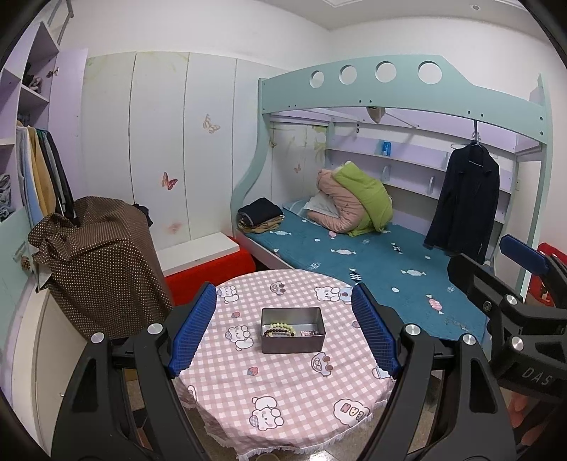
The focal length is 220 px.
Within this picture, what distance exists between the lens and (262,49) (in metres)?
1.397

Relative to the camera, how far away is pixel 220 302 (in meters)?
0.605

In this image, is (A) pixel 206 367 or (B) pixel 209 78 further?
(B) pixel 209 78

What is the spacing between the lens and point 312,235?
5.422 feet

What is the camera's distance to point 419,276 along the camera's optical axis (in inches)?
44.93

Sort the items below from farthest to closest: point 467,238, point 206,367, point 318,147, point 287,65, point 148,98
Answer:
point 318,147 → point 287,65 → point 467,238 → point 148,98 → point 206,367

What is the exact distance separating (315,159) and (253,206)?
0.937 meters

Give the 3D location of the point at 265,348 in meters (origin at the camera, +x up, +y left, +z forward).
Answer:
(-0.274, 0.042, 0.441)

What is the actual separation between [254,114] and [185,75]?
0.667 m

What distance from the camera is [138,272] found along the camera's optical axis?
68.6cm

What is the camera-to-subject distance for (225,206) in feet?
5.684

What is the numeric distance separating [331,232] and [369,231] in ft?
1.068

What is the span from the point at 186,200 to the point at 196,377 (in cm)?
135.8

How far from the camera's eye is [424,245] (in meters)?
1.508

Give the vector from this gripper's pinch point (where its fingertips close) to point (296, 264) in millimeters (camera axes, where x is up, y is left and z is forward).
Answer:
(-183, -76, 1187)

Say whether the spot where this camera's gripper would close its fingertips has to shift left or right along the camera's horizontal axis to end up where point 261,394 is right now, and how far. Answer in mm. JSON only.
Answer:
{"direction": "left", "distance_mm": 46}

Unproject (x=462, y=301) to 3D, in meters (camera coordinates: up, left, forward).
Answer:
(-0.413, -1.008, 0.870)

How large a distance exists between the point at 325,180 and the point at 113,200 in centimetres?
155.4

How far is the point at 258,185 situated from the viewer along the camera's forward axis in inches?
73.33

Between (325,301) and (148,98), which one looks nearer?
(325,301)

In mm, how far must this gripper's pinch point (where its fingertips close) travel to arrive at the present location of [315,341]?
380

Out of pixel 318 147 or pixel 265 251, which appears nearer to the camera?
pixel 265 251

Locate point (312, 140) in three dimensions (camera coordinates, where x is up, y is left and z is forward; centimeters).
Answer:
(89.5, -28.8, 209.9)

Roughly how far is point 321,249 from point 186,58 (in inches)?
66.36

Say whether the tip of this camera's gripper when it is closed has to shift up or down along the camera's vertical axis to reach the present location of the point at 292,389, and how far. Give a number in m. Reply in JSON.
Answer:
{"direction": "down", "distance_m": 0.299}

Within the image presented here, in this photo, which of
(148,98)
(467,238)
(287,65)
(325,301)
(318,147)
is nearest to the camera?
(325,301)

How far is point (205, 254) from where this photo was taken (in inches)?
56.54
